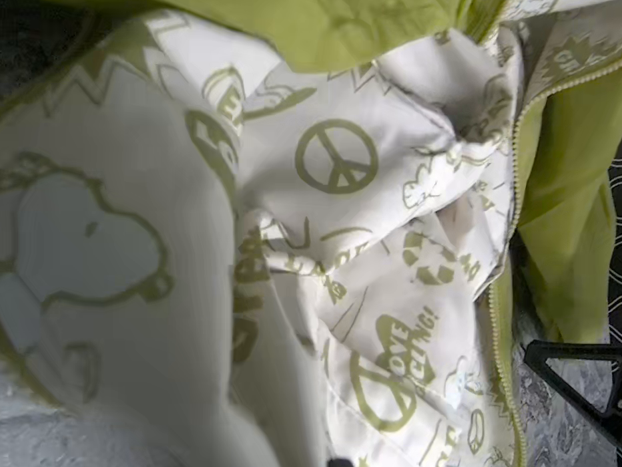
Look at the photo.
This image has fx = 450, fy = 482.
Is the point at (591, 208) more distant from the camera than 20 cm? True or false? true
